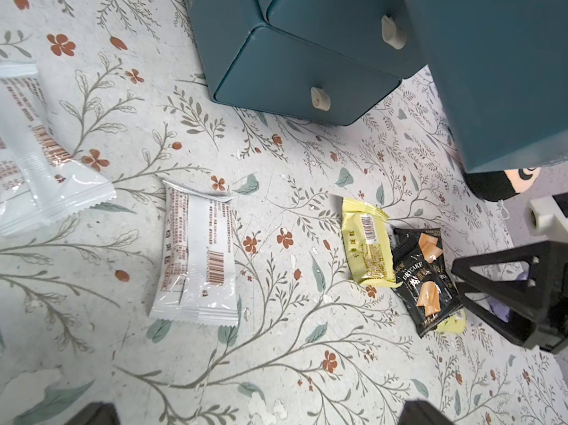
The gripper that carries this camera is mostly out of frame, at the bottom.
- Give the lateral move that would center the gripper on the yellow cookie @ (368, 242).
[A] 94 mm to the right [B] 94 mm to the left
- [A]
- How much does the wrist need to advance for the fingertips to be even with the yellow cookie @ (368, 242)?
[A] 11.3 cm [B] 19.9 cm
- [B]
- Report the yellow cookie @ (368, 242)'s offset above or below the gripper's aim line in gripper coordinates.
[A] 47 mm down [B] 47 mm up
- [A]
